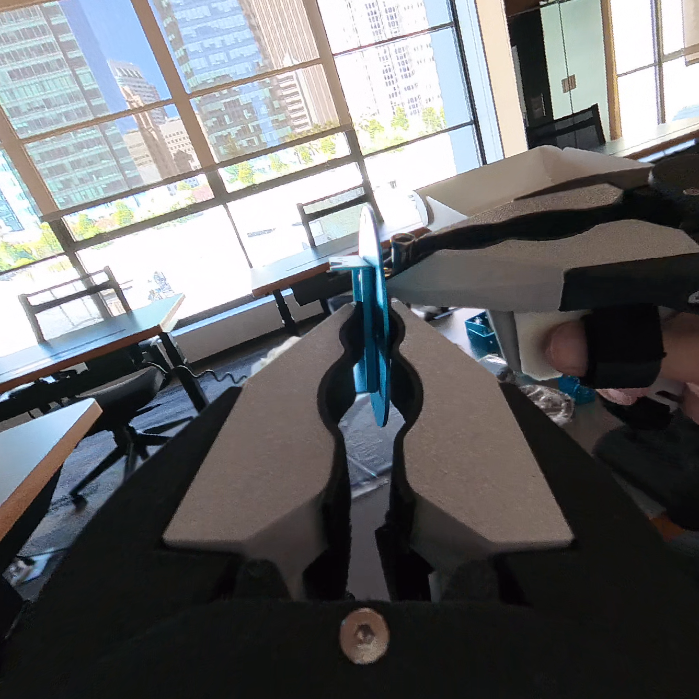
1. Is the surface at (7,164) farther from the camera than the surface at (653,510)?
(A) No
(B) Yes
(B) Yes
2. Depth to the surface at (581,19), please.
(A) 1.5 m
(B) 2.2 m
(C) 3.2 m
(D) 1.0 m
(C) 3.2 m
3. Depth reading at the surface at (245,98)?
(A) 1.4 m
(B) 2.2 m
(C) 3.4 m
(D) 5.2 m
(C) 3.4 m
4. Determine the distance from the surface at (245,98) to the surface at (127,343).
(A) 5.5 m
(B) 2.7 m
(B) 2.7 m
